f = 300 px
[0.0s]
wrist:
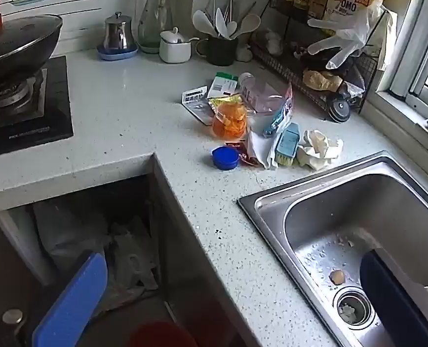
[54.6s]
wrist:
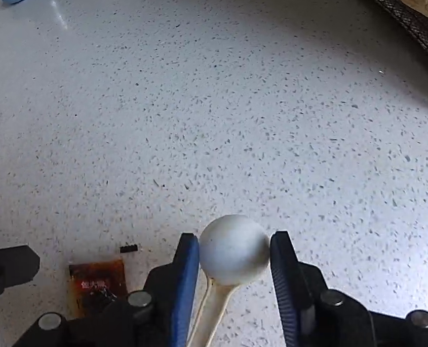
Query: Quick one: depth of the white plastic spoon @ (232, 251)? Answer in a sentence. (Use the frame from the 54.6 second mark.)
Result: Measured from the camera, the white plastic spoon @ (232, 251) is 4.8 inches away.
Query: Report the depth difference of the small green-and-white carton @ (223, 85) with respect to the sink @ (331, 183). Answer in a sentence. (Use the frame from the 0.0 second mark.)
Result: Depth-wise, the small green-and-white carton @ (223, 85) exceeds the sink @ (331, 183) by 6.5 inches.
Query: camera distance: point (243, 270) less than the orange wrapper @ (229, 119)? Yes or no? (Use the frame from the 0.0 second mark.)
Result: yes
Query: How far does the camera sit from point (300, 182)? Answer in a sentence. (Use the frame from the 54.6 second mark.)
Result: The depth of point (300, 182) is 7.1 inches.
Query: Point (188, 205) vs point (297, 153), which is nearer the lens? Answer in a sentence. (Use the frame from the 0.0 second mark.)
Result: Point (188, 205) and point (297, 153) differ in depth, and the closer of them is point (188, 205).
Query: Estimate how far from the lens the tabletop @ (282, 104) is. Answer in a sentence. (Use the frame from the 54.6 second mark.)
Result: In camera coordinates, the tabletop @ (282, 104) has a depth of 8.2 inches.
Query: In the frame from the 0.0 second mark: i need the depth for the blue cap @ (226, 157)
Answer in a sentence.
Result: The blue cap @ (226, 157) has a depth from the camera of 19.0 inches.
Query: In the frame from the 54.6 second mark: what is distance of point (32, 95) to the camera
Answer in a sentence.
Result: The image puts point (32, 95) at a depth of 10.1 inches.
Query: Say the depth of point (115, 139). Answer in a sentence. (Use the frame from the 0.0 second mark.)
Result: In camera coordinates, point (115, 139) has a depth of 20.1 inches.
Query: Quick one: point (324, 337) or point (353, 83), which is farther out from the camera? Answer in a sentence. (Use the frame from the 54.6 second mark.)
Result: From the camera's viewpoint, the farther of point (353, 83) and point (324, 337) is point (353, 83).
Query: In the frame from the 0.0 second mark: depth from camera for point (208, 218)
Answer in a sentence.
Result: Point (208, 218) lies at roughly 16.1 inches from the camera.
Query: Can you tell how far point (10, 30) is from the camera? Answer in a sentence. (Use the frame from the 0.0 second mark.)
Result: The distance between the lens and point (10, 30) is 17.8 inches.
